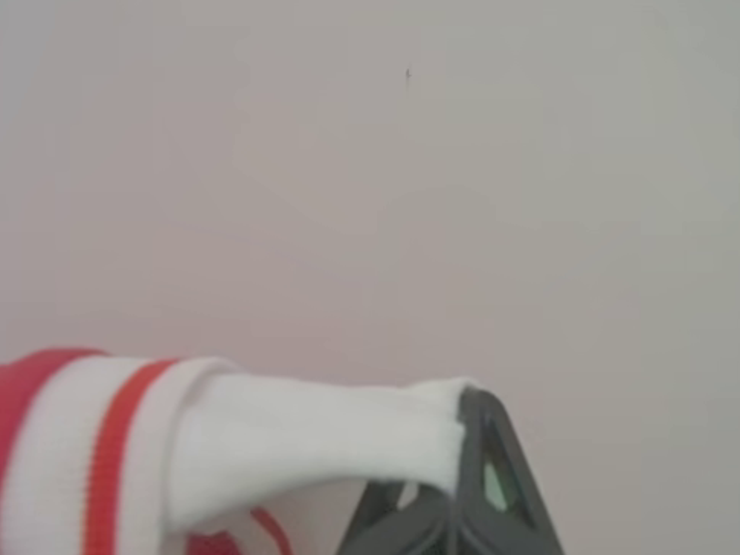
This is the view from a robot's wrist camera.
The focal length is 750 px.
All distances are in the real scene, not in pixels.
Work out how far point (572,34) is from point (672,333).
about 13 centimetres

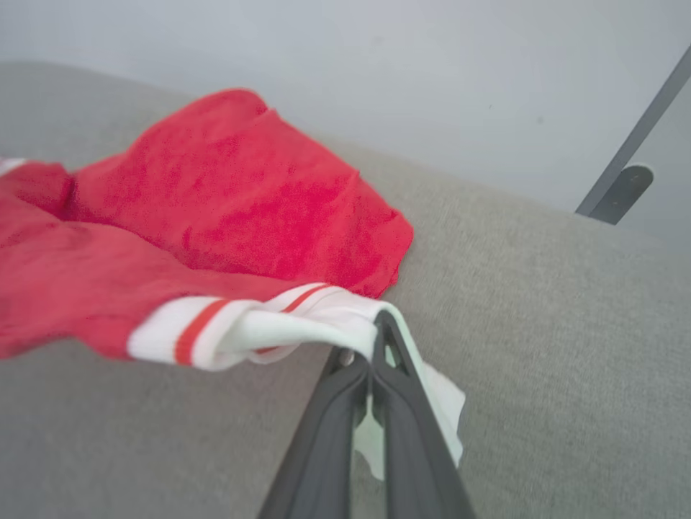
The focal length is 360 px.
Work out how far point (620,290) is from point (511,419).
about 14 centimetres

